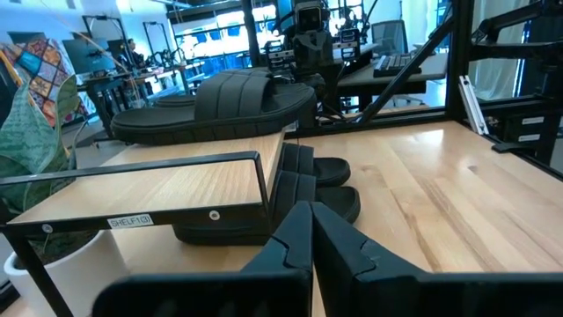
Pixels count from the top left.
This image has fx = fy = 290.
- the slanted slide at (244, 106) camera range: 279 mm
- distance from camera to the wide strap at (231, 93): 285 mm
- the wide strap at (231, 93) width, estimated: 70 mm
